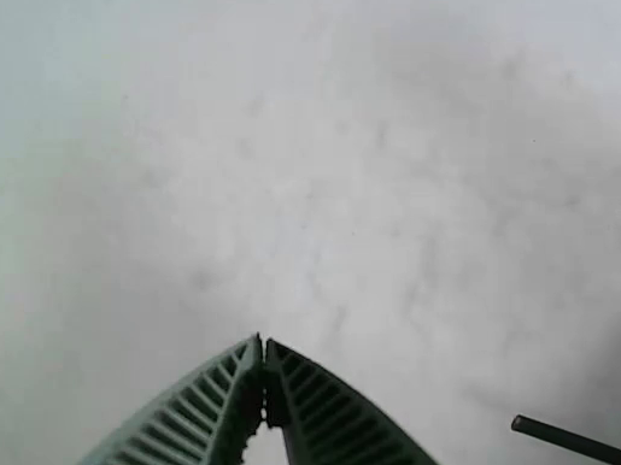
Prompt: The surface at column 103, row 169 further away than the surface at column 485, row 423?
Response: Yes

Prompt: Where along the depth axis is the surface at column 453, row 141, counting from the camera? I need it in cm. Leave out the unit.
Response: 18.1

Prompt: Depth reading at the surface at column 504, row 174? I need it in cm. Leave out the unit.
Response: 17.7

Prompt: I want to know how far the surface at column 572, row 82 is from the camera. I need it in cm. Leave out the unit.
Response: 18.2

